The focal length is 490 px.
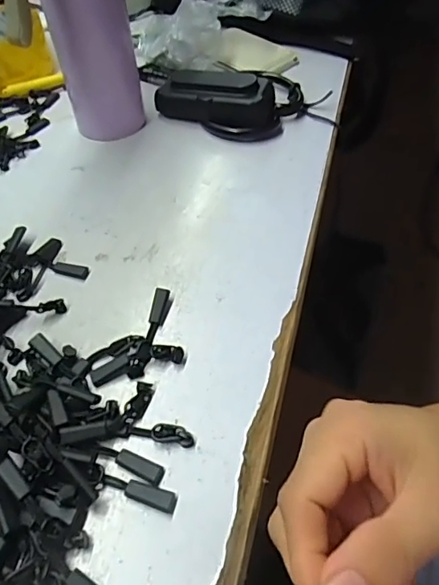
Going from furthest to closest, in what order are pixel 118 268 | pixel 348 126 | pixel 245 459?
1. pixel 348 126
2. pixel 118 268
3. pixel 245 459

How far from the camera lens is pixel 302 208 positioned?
368mm

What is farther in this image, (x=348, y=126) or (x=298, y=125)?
(x=348, y=126)

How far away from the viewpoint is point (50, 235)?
0.359 m

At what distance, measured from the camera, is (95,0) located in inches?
13.43

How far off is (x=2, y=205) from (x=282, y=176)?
0.745 feet

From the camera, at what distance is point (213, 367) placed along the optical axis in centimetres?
29.4

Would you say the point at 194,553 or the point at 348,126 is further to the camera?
the point at 348,126

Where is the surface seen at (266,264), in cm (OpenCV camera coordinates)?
(3.2, -2.1, 33.8)

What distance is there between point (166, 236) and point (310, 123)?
184mm

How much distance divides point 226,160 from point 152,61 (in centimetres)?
17.0

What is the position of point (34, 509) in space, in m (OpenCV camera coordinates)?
(-0.085, 0.098, 0.240)

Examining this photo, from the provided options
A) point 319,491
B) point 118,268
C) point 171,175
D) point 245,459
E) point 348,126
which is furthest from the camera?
point 348,126

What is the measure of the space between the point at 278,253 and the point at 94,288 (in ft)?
0.426

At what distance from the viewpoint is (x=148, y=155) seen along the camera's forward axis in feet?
1.344

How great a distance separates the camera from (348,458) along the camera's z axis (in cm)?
19.6

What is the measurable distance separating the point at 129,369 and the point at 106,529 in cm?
7.9

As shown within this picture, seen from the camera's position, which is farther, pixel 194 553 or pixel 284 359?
pixel 284 359

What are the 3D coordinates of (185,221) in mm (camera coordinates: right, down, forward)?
(-26, -55, 364)

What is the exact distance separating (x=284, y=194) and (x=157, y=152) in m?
0.120

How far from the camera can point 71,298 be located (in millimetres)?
326

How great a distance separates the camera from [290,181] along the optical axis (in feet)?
1.266

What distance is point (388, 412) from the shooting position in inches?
8.27
